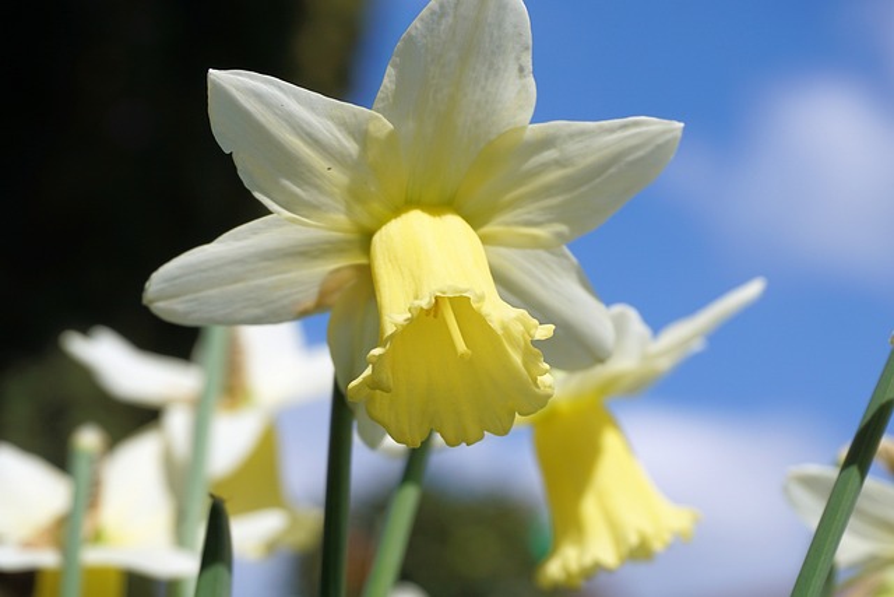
How long would the white daffodil petal at <254, 274> be if I held it up to a ruler in centimetres? -> 3 cm.
Any idea how wide the daffodil tube at <446, 337> is in centimetres? -> 3 cm.
How far is the daffodil tube at <446, 337> from where the picture was taken in centimetres? -> 26 cm.
What's the distance between the white daffodil petal at <254, 274> and the daffodil tube at <446, 337> in centimetres? -> 3 cm.
